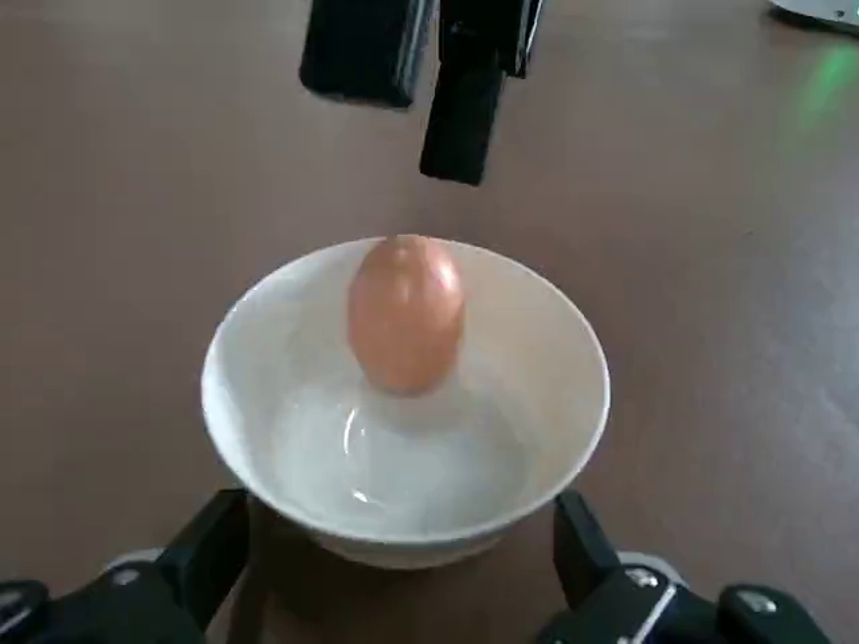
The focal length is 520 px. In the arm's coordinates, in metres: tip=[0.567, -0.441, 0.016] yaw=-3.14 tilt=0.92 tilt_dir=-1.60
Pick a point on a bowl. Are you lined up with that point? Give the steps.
Bowl: at (403, 415)
Spot straight below the gripper: (404, 519)
Offset right in the picture ≈ -0.002 m
Offset up in the picture ≈ 0.039 m
Picture right, in the arm's axes = (cos(yaw), sin(yaw)) = (cos(-3.14), sin(-3.14)) = (-1.000, -0.002)
Picture up, in the arm's axes = (-sin(yaw), cos(yaw)) = (0.002, -1.000)
Move = offset right × picture right + offset up × picture up = -0.002 × (-1.000, -0.002) + 0.039 × (0.002, -1.000) = (0.002, -0.039) m
Goal = tip + move = (0.567, -0.441) + (0.002, -0.039) = (0.569, -0.480) m
Length of the move = √(0.002² + (-0.039)²) = 0.039 m
Lined up (within 0.02 m)? 0.039 ≥ 0.02, so no
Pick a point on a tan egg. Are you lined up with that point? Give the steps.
Tan egg: at (406, 311)
Spot straight below the gripper: (404, 519)
Offset right in the picture ≈ -0.002 m
Offset up in the picture ≈ 0.054 m
Picture right, in the arm's axes = (cos(yaw), sin(yaw)) = (cos(-3.14), sin(-3.14)) = (-1.000, -0.002)
Picture up, in the arm's axes = (-sin(yaw), cos(yaw)) = (0.002, -1.000)
Move = offset right × picture right + offset up × picture up = -0.002 × (-1.000, -0.002) + 0.054 × (0.002, -1.000) = (0.002, -0.054) m
Goal = tip + move = (0.567, -0.441) + (0.002, -0.054) = (0.569, -0.495) m
Length of the move = √(0.002² + (-0.054)²) = 0.054 m
Lined up (within 0.02 m)? 0.054 ≥ 0.02, so no
